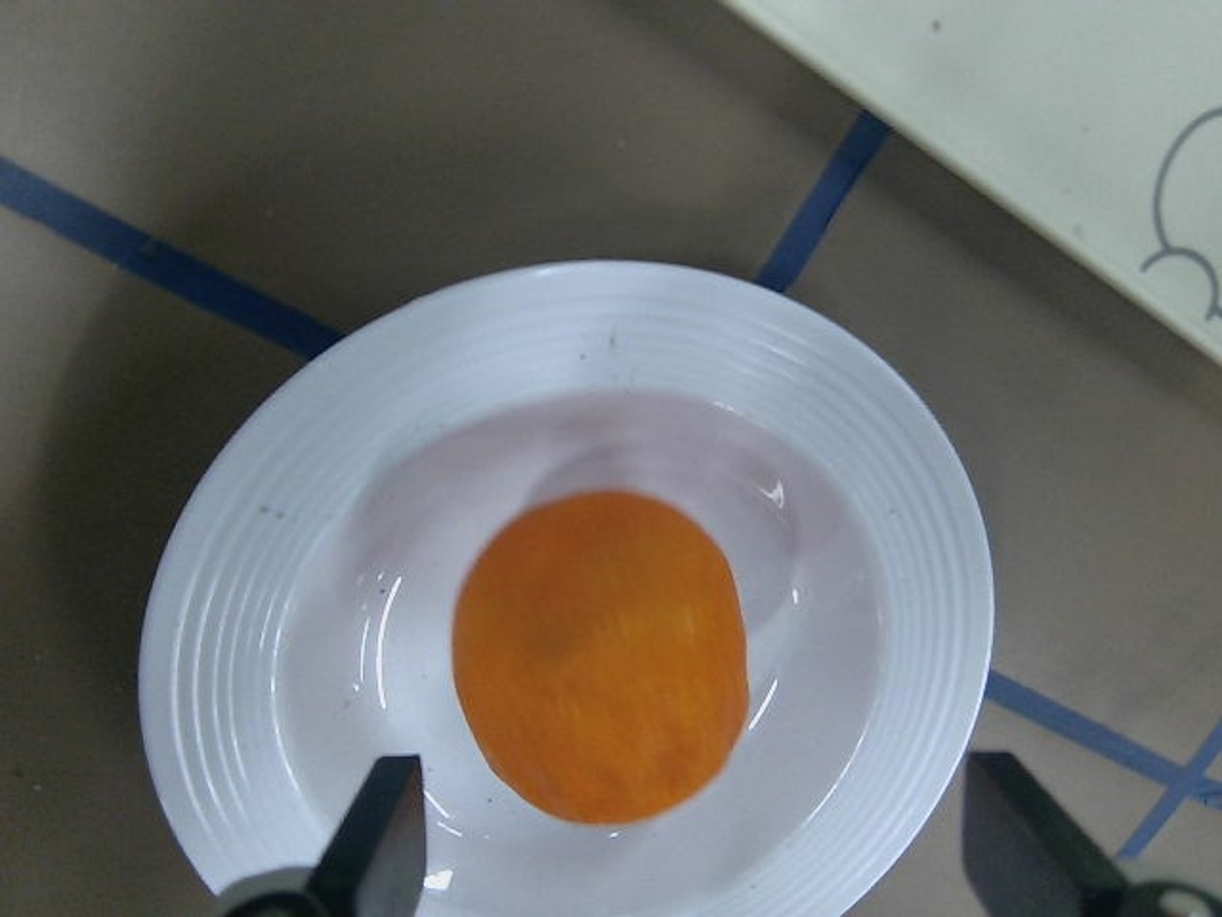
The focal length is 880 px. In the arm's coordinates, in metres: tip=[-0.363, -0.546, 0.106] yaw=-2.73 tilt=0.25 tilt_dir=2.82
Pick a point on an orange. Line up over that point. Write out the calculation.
Orange: at (600, 640)
Where the gripper would land: (611, 609)
Gap right in the image ≈ -0.003 m
Gap up in the image ≈ -0.007 m
Image right, in the arm's axes = (cos(yaw), sin(yaw)) = (cos(-2.73), sin(-2.73)) = (-0.916, -0.400)
Image up, in the arm's axes = (-sin(yaw), cos(yaw)) = (0.400, -0.916)
Move = gap right × image right + gap up × image up = -0.003 × (-0.916, -0.400) + (-0.007) × (0.400, -0.916) = (0.000, 0.008) m
New position = tip + move = (-0.363, -0.546) + (0.000, 0.008) = (-0.363, -0.538) m
Distance to move = √(0.000² + 0.008²) = 0.008 m
Lined up already (within 0.02 m)? 0.008 < 0.02, so yes
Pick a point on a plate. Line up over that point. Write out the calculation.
Plate: at (516, 390)
Where the gripper would land: (611, 609)
Gap right in the image ≈ -0.022 m
Gap up in the image ≈ 0.058 m
Image right, in the arm's axes = (cos(yaw), sin(yaw)) = (cos(-2.73), sin(-2.73)) = (-0.916, -0.400)
Image up, in the arm's axes = (-sin(yaw), cos(yaw)) = (0.400, -0.916)
Move = gap right × image right + gap up × image up = -0.022 × (-0.916, -0.400) + 0.058 × (0.400, -0.916) = (0.043, -0.044) m
New position = tip + move = (-0.363, -0.546) + (0.043, -0.044) = (-0.320, -0.590) m
Distance to move = √(0.043² + (-0.044)²) = 0.062 m
Lined up already (within 0.02 m)? 0.062 ≥ 0.02, so no
